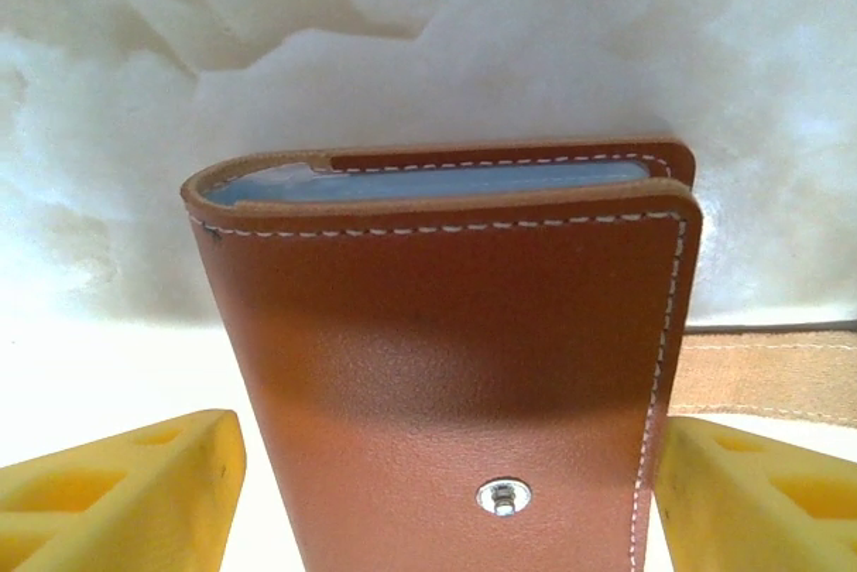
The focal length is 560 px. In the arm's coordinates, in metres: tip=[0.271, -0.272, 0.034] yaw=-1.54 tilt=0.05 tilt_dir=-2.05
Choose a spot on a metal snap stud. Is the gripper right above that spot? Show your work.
Metal snap stud: pixel (503, 497)
Where the gripper would land: (447, 440)
Error right in the picture ≈ 0.010 m
Error up in the picture ≈ -0.008 m
Picture right, in the arm's axes = (cos(yaw), sin(yaw)) = (cos(-1.54), sin(-1.54)) = (0.031, -1.000)
Picture up, in the arm's axes = (-sin(yaw), cos(yaw)) = (1.000, 0.031)
Move = error right × picture right + error up × picture up = 0.010 × (0.031, -1.000) + (-0.008) × (1.000, 0.031) = (-0.008, -0.010) m
Target = tip + move = (0.271, -0.272) + (-0.008, -0.010) = (0.263, -0.282) m
Length of the move = √((-0.008)² + (-0.010)²) = 0.013 m
Lined up (within 0.02 m)? 0.013 < 0.02, so yes
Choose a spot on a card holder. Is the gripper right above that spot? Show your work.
Card holder: pixel (453, 318)
Where the gripper would land: (447, 440)
Error right in the picture ≈ 0.001 m
Error up in the picture ≈ 0.028 m
Picture right, in the arm's axes = (cos(yaw), sin(yaw)) = (cos(-1.54), sin(-1.54)) = (0.031, -1.000)
Picture up, in the arm's axes = (-sin(yaw), cos(yaw)) = (1.000, 0.031)
Move = error right × picture right + error up × picture up = 0.001 × (0.031, -1.000) + 0.028 × (1.000, 0.031) = (0.028, 0.000) m
Target = tip + move = (0.271, -0.272) + (0.028, 0.000) = (0.299, -0.272) m
Length of the move = √(0.028² + 0.000²) = 0.028 m
Lined up (within 0.02 m)? 0.028 ≥ 0.02, so no
